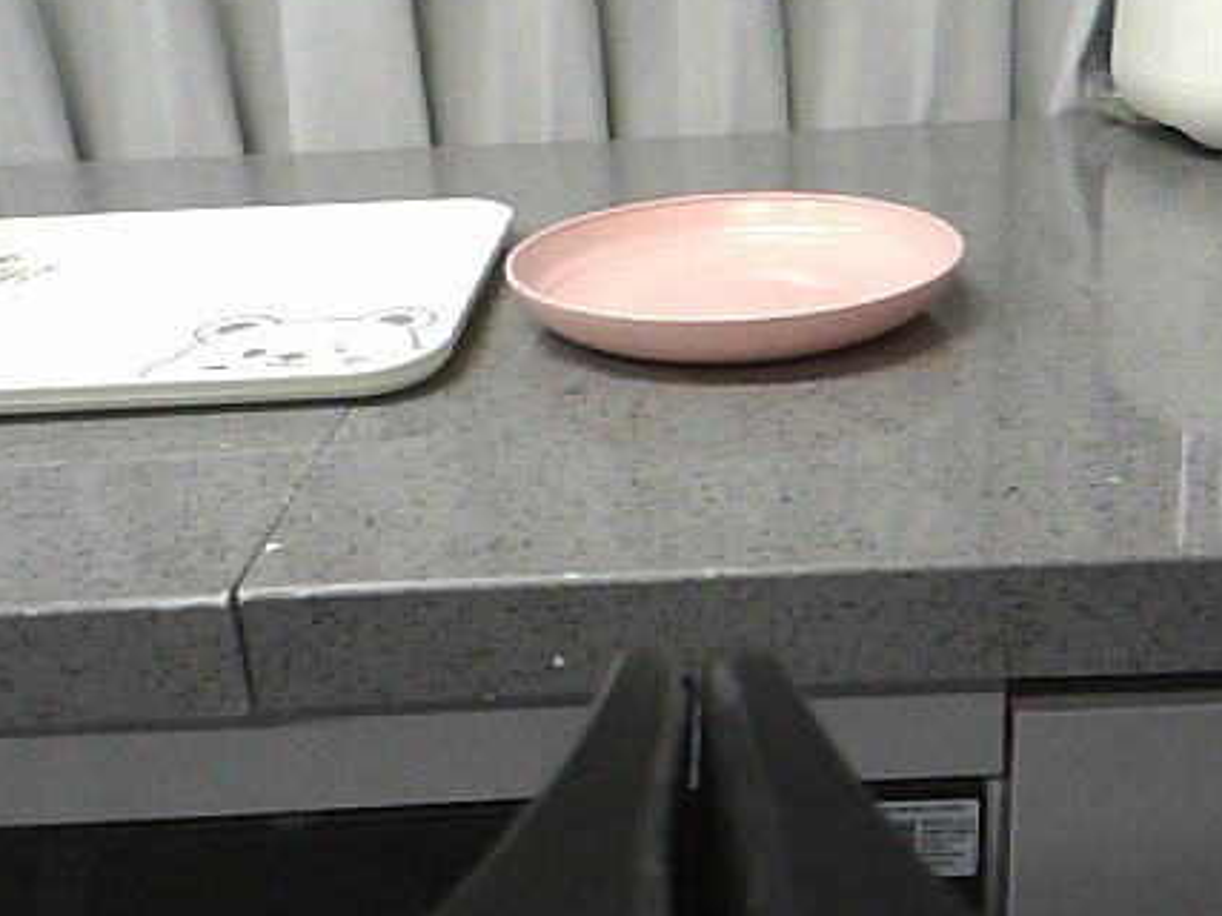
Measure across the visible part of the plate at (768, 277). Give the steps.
Physical size ≈ 18.9 cm
Edge pixels: (507, 277), (951, 277)
Size in pixels = 951 - 507 = 444 px
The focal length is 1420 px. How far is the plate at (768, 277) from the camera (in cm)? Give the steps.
Depth = focal length × physical size / size in pixels = 1420 × 18.9 / 444 = 60.4 cm
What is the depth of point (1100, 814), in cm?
45.5
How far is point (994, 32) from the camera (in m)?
0.989
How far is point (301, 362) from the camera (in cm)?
58.3
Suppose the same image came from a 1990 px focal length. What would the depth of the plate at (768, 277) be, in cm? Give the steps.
Depth = focal length × physical size / size in pixels = 1990 × 18.9 / 444 = 84.7 cm
